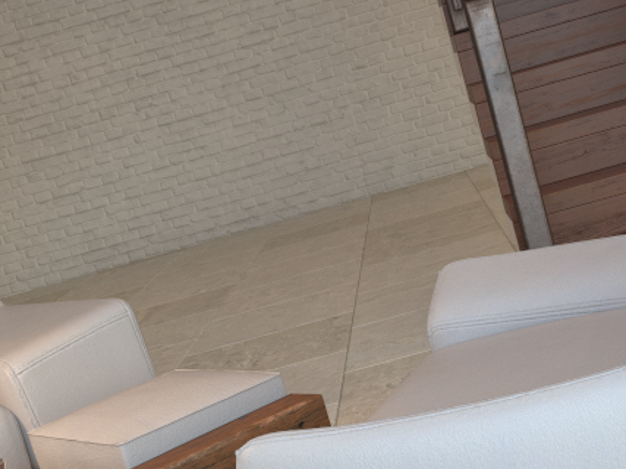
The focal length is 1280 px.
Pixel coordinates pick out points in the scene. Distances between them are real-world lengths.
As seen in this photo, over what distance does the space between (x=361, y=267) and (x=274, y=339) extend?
1294 mm

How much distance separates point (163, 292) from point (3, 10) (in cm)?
311

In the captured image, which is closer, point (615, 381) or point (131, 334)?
point (615, 381)

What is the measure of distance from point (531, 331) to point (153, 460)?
688 millimetres

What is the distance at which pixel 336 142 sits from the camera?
31.0 feet

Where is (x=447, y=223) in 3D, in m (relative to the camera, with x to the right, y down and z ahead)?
(0.72, -0.06, 6.82)

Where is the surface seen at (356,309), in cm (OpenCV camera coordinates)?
(18, 30, 508)

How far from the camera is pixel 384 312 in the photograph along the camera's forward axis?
4.85 meters

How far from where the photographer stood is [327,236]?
7.76 metres

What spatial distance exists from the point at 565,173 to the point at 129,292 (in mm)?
3995

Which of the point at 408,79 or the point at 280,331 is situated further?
the point at 408,79

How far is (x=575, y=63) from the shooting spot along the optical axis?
4.59m

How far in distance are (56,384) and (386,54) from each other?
6.61 meters

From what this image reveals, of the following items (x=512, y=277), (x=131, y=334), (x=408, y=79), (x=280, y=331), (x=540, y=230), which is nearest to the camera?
(x=512, y=277)

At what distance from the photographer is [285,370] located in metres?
4.36

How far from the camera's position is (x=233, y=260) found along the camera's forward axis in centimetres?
794

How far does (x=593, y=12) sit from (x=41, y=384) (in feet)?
8.94

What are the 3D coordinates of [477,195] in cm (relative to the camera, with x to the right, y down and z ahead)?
(98, -23, 766)

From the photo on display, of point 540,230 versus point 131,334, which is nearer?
point 131,334

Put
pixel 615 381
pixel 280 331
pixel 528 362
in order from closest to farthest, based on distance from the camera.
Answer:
pixel 615 381, pixel 528 362, pixel 280 331

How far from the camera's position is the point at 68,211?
9625 mm

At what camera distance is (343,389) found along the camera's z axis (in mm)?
3844

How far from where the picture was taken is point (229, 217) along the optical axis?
31.4 ft
